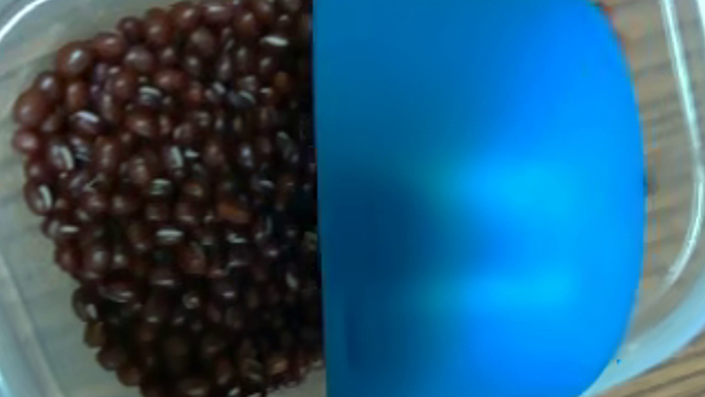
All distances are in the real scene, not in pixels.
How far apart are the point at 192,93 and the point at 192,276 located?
0.04 m

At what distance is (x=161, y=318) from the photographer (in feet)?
0.52

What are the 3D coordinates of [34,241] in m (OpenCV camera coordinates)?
(-0.083, 0.011, 0.186)

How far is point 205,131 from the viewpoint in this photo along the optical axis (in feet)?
0.52

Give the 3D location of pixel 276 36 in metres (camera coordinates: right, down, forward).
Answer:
(-0.017, -0.035, 0.162)

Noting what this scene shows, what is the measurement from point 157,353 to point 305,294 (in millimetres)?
36

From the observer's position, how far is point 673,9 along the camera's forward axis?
8.72 inches

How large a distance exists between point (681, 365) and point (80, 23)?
8.36 inches

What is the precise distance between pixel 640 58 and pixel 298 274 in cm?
13.1

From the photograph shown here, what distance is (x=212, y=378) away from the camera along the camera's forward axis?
161 mm

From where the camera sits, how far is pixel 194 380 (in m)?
0.16

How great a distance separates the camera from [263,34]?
0.16m

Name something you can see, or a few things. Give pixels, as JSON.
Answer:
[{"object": "blue scoop", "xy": [470, 197]}]

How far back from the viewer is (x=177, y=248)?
154 mm

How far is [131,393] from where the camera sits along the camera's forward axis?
0.20 metres
